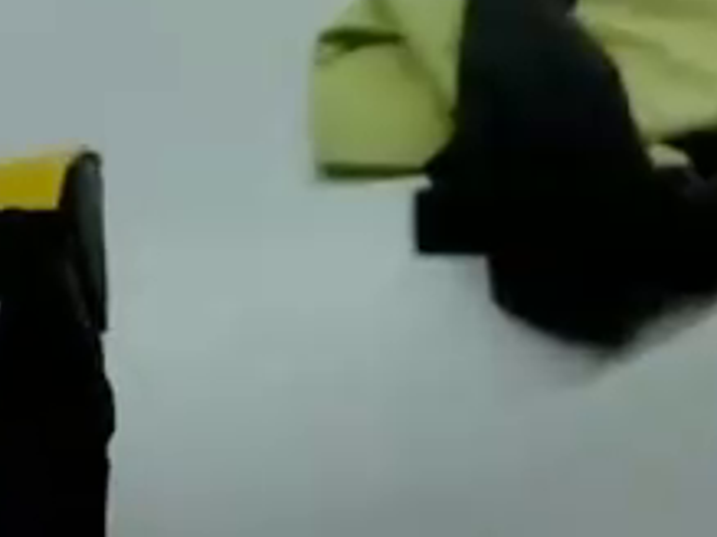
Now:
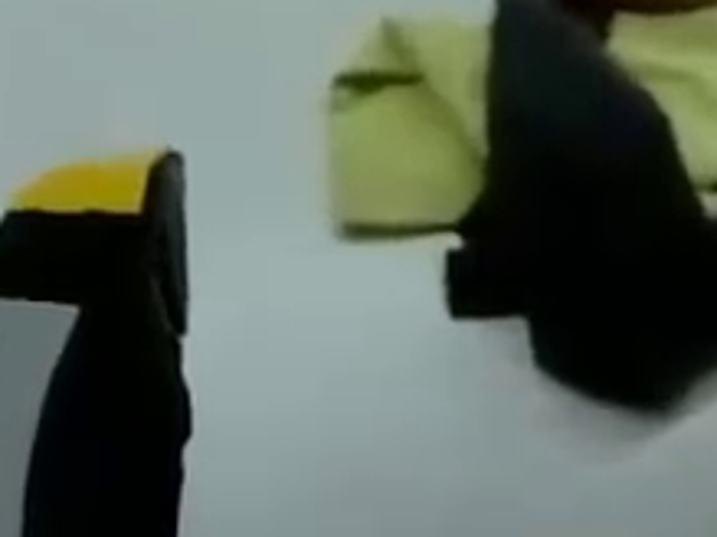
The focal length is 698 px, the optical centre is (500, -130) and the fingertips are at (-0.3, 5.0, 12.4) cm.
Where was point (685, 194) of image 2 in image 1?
[635, 147]
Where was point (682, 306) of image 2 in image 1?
[634, 252]
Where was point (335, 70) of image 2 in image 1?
[321, 28]
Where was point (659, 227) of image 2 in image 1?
[609, 170]
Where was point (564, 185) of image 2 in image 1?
[523, 137]
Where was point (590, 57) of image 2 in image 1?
[556, 22]
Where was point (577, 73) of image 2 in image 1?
[542, 37]
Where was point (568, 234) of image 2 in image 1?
[526, 177]
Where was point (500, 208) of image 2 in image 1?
[464, 155]
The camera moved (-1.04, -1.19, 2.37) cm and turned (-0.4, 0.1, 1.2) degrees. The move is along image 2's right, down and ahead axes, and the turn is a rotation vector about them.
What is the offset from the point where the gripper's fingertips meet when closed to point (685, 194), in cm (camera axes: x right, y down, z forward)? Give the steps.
Match in image 1: (635, 147)
Lens distortion: too large to triangulate
Depth ~ 18.1 cm
Right of the camera ~ 5.4 cm
Down from the camera ~ 9.4 cm
From the fingertips = (right, down, depth) - fingertips = (5.4, 9.4, 18.1) - (-0.3, 5.0, 12.4) = (5.7, 4.4, 5.7) cm
Is that point where the fingertips would close? no
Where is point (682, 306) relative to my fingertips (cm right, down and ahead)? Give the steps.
Match in image 1: (634, 252)
Lens distortion: too large to triangulate
Depth ~ 17.2 cm
Right of the camera ~ 5.4 cm
Down from the camera ~ 12.9 cm
From the fingertips = (right, down, depth) - fingertips = (5.4, 12.9, 17.2) - (-0.3, 5.0, 12.4) = (5.7, 7.9, 4.8) cm
Is that point where the fingertips would close? no
